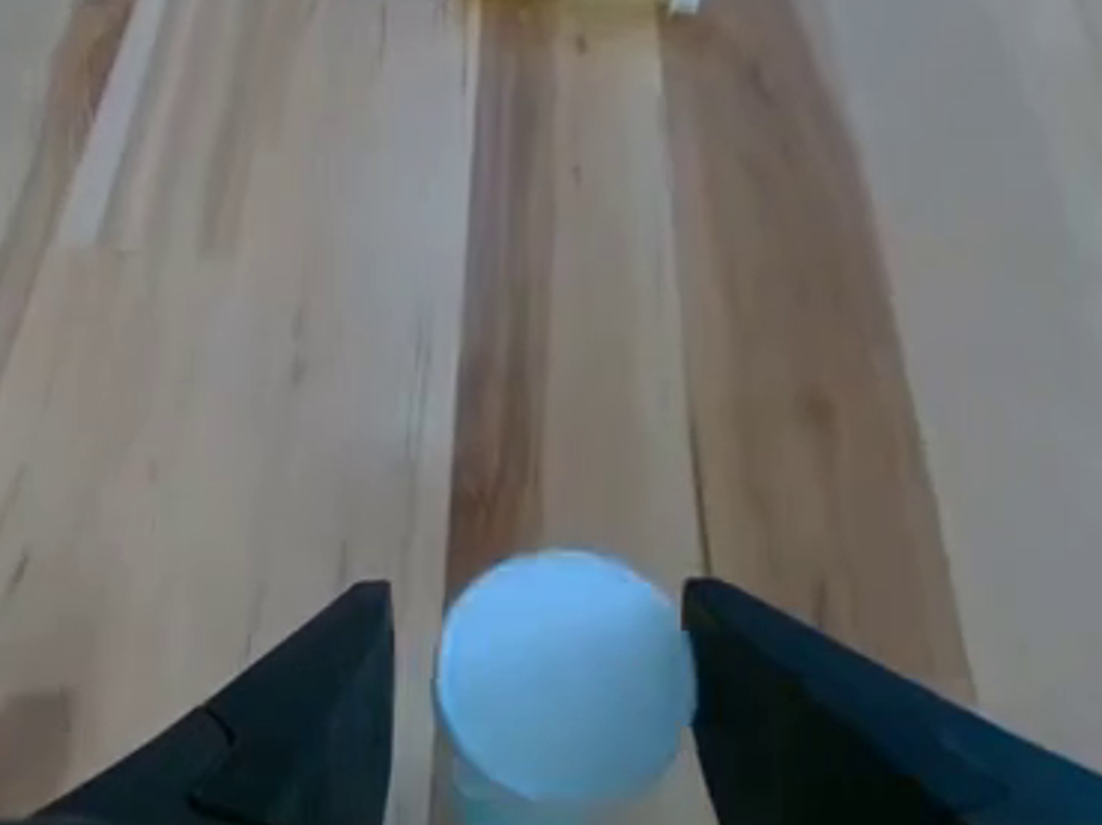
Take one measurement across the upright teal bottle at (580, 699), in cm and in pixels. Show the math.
True span ≈ 2.5 cm
Edge pixels: (447, 730), (695, 674)
Span in the image = √((695 - 447)² + (730 - 674)²) = 254 px
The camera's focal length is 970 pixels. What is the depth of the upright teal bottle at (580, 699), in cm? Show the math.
Depth = focal length × true span / span in the image = 970 × 2.5 / 254 = 9.5 cm
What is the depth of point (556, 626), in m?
0.099
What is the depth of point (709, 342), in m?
0.194
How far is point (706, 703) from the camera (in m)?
0.096
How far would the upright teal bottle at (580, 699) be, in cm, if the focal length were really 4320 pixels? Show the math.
Depth = focal length × true span / span in the image = 4320 × 2.5 / 254 = 42.5 cm
